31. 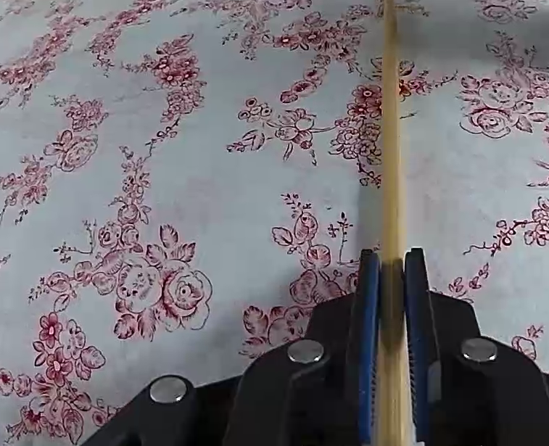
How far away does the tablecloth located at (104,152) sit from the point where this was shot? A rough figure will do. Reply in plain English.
The depth is 174 mm.
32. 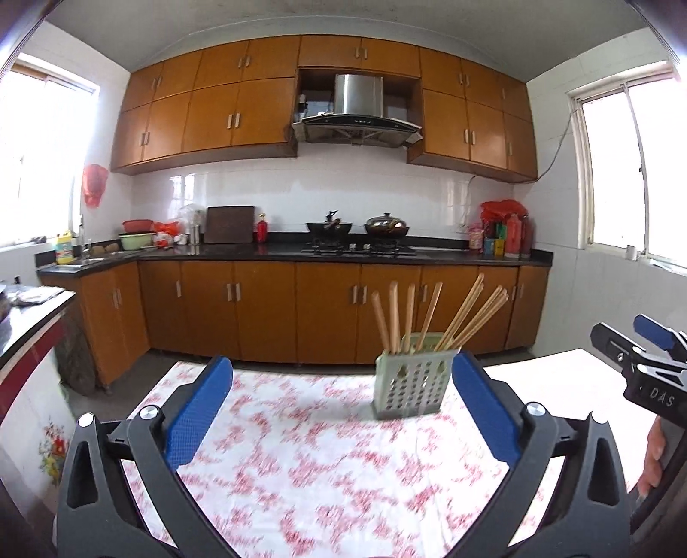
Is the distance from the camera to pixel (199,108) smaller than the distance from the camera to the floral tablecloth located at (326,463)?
no
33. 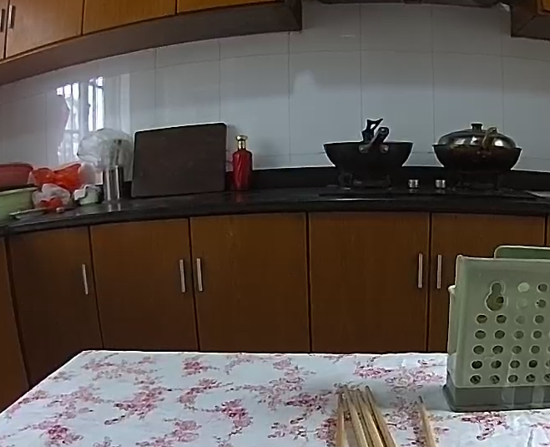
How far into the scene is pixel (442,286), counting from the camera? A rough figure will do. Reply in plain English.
Maybe 1542 mm.
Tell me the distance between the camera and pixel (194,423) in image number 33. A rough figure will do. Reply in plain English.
I'd say 429 mm.
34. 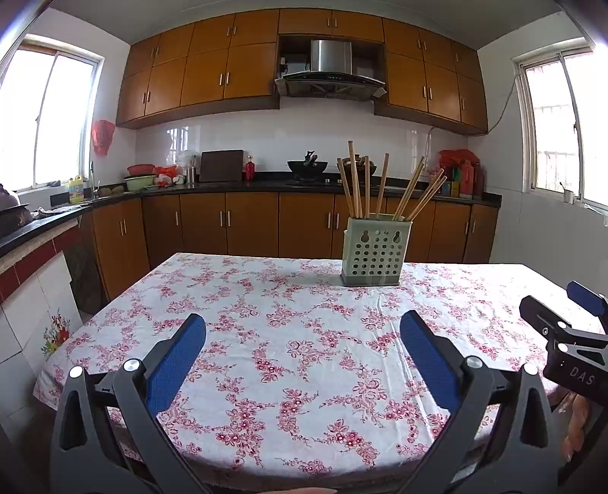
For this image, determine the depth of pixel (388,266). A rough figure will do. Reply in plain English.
Maybe 465 mm.
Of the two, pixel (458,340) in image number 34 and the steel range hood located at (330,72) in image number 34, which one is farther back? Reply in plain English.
The steel range hood located at (330,72) in image number 34 is deeper.
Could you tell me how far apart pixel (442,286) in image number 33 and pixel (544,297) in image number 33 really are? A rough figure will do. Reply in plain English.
Around 1190 mm, point to point.
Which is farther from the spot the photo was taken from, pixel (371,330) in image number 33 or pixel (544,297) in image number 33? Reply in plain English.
It's pixel (371,330) in image number 33.
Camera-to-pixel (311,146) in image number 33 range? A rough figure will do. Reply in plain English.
Maybe 2137 mm.
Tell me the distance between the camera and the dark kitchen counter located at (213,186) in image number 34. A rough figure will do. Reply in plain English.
About 1548 mm.
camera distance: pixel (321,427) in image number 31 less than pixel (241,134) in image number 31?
yes
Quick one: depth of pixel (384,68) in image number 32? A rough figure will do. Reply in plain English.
1453 mm, roughly.
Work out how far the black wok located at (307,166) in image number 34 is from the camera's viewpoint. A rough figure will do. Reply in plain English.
About 1635 mm.
